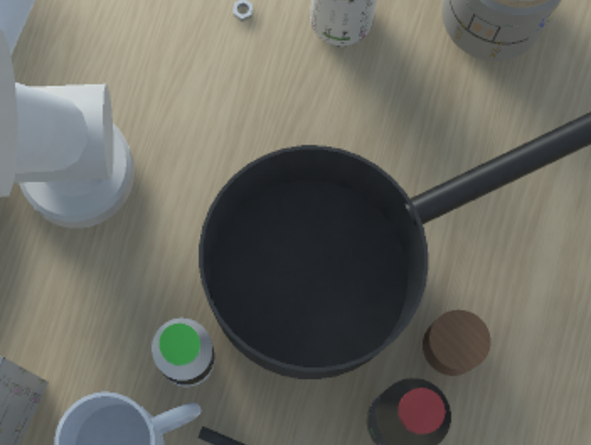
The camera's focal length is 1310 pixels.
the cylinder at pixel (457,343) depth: 40 inches
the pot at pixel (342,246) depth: 42 inches
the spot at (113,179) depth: 41 inches
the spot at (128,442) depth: 41 inches
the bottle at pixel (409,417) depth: 36 inches
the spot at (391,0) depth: 44 inches
